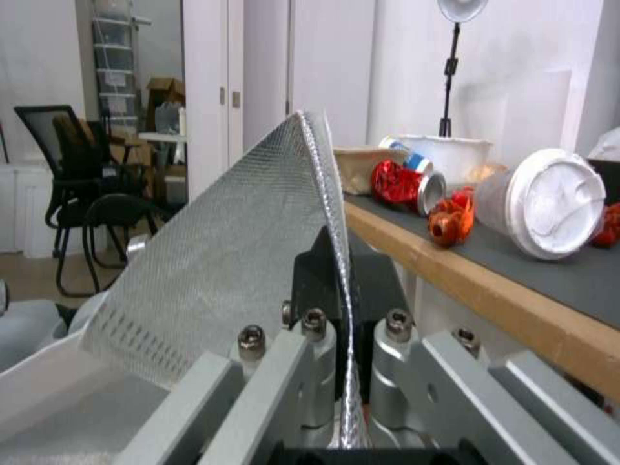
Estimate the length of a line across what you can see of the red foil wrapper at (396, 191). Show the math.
True span ~ 6.5 cm
Edges: (392, 204), (404, 168)
Span in pixels = sqrt((404 - 392)**2 + (204 - 168)**2) = 38 px
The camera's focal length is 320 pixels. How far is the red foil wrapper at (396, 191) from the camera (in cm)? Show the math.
Distance = focal length * true span / span in pixels = 320 * 6.5 / 38 = 54.7 cm
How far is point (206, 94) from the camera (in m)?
1.148
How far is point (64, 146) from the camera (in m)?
1.734
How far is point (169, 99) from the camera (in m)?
3.552
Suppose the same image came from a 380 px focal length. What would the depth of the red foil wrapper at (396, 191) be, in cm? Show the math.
Distance = focal length * true span / span in pixels = 380 * 6.5 / 38 = 65.0 cm
